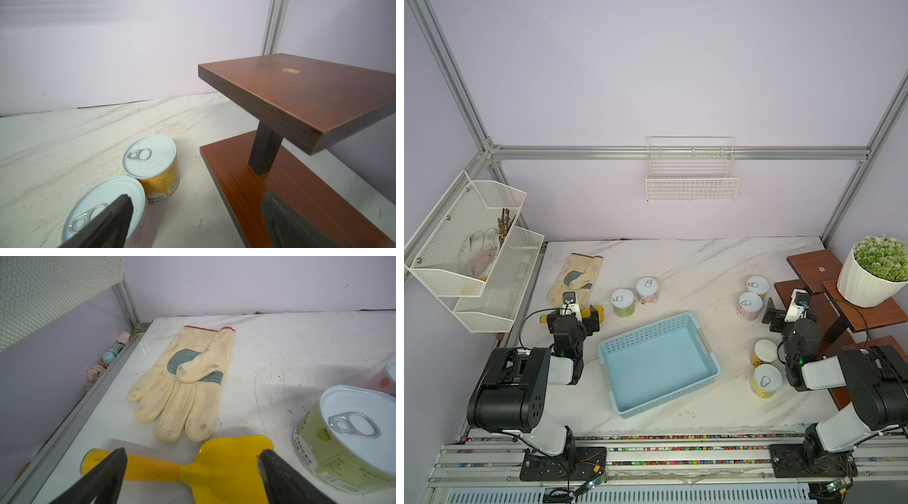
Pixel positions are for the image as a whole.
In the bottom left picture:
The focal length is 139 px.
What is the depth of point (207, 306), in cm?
39.5
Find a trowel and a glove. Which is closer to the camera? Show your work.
Trowel: pixel (225, 461), depth ≈ 15.2 cm
Glove: pixel (186, 385), depth ≈ 22.3 cm
Compare the depths: 15.2 < 22.3
Answer: trowel
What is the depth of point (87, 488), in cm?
6.3
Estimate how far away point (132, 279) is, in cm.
37.6
